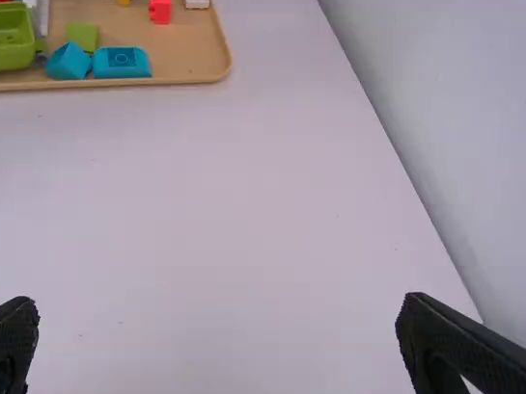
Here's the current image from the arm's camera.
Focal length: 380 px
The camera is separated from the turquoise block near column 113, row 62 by 16 inches.
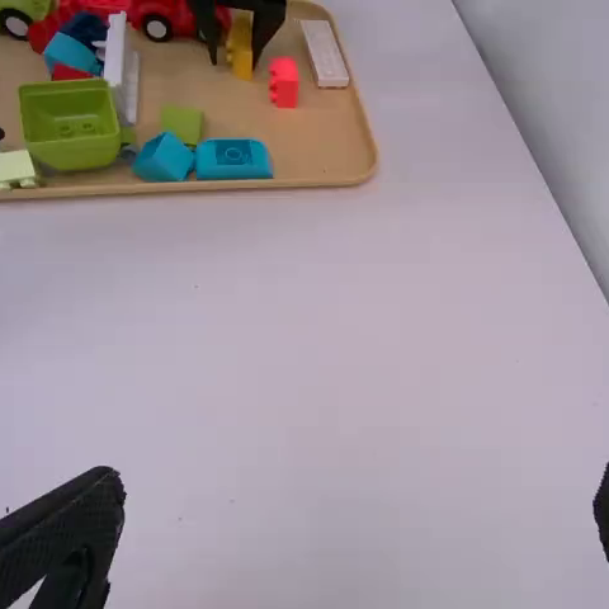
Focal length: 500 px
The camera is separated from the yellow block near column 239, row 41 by 19 inches.
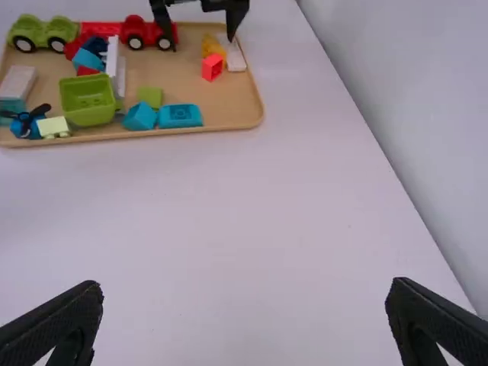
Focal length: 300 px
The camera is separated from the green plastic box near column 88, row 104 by 16 inches.
